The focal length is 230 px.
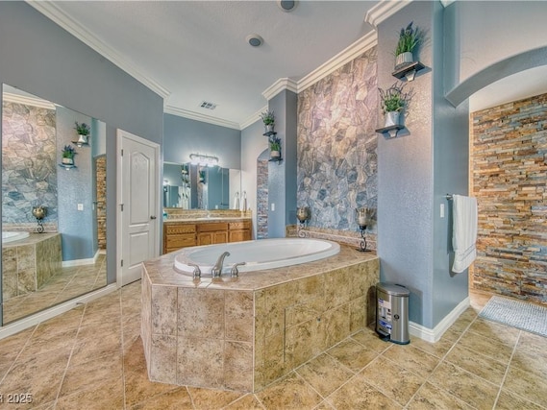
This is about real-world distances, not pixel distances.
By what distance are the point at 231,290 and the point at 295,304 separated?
466mm

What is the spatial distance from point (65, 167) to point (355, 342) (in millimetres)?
3290

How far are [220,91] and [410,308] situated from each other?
3.95m

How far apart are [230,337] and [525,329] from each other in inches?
104

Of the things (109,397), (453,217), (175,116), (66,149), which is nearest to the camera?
(109,397)

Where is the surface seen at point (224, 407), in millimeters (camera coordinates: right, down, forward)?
(-267, 1133, 1323)

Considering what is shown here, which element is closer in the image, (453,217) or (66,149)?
(453,217)

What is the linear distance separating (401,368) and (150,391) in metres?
1.64

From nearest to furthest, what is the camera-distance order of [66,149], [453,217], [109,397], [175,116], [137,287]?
[109,397]
[453,217]
[66,149]
[137,287]
[175,116]

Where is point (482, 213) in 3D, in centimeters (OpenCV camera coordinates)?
(280, 12, 298)

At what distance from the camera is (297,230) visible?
359 centimetres

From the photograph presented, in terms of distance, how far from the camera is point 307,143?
348 centimetres

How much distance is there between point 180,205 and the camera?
4.74 meters

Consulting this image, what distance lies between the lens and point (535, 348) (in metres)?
1.74

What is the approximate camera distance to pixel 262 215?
4917mm

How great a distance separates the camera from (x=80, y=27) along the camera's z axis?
258cm

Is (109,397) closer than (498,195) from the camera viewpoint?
Yes

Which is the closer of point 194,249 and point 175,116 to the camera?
point 194,249

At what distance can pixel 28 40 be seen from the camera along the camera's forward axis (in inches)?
87.9

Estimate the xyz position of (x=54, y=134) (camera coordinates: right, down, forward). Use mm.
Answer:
(-2187, -704, 2474)

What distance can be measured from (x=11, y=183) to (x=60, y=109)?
87 centimetres

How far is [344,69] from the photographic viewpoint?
9.59ft

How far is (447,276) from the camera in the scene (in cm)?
212
